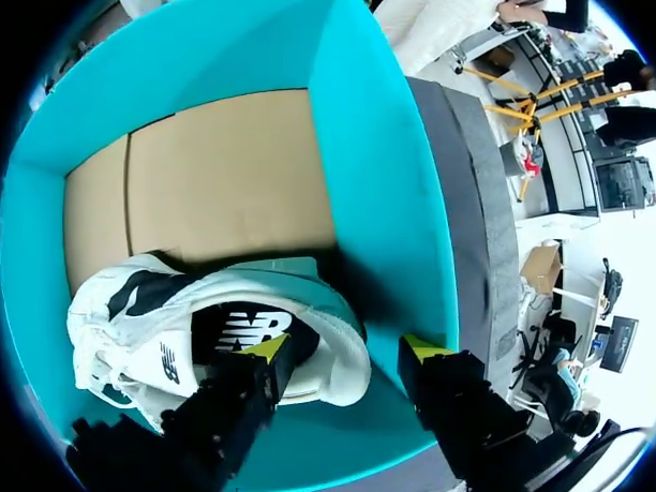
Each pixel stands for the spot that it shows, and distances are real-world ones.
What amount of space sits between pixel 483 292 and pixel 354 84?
0.301 metres

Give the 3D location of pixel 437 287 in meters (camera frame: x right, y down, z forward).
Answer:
(0.044, 0.017, 0.082)

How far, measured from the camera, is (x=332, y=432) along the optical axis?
0.354ft

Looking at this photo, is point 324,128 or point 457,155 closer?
point 324,128

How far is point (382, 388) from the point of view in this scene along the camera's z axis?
0.140 m

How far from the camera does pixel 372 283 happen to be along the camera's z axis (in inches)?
5.81

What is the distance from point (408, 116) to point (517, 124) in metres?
2.508

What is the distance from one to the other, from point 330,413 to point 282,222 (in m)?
0.159

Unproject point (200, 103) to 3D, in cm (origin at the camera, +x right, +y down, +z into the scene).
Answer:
(-13.4, -14.6, 17.0)

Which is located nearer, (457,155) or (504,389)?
(457,155)

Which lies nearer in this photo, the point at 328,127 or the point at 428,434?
the point at 428,434

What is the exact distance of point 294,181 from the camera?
0.197 m

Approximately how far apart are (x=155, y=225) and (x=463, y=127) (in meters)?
0.402

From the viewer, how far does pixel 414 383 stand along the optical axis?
0.075m

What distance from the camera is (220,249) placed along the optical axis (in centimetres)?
18.3

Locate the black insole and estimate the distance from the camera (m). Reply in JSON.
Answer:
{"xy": [239, 324], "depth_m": 0.143}

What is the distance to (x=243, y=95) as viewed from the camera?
0.183 m

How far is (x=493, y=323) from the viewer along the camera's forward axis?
0.265 m
